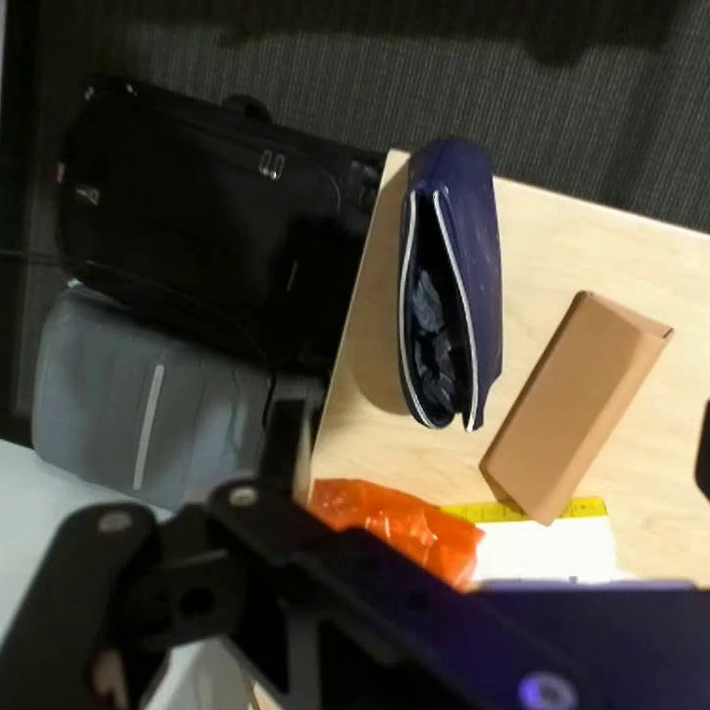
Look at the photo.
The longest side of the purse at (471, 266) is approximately 19 centimetres.
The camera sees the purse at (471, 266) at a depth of 44 centimetres.
